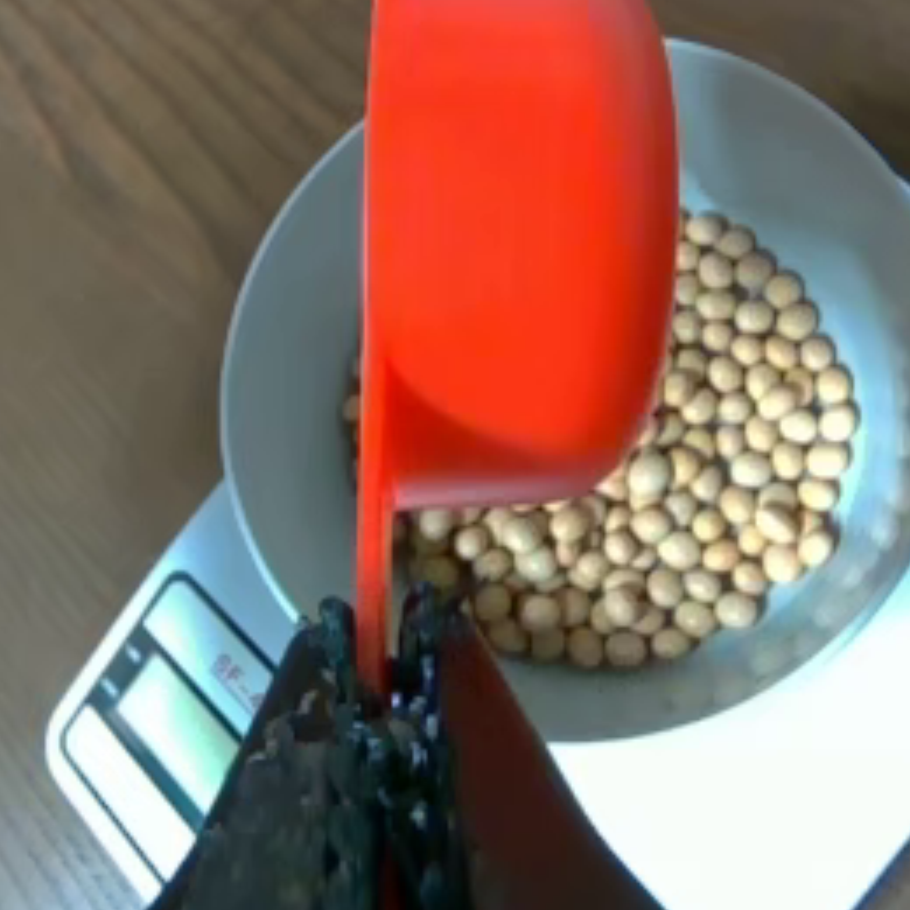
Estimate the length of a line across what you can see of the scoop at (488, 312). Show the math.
Real size ~ 2.6 cm
Edges: (365, 310), (665, 317)
Apparent size = sqrt((665 - 365)**2 + (317 - 310)**2) = 300 px
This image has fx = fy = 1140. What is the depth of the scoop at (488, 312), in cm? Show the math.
Distance from the camera = focal length * real size / apparent size = 1140 * 2.6 / 300 = 9.9 cm
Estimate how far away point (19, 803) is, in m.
0.29
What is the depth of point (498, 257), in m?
0.09
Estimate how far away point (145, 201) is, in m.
0.33
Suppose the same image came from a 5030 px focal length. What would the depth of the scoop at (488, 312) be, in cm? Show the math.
Distance from the camera = focal length * real size / apparent size = 5030 * 2.6 / 300 = 43.6 cm
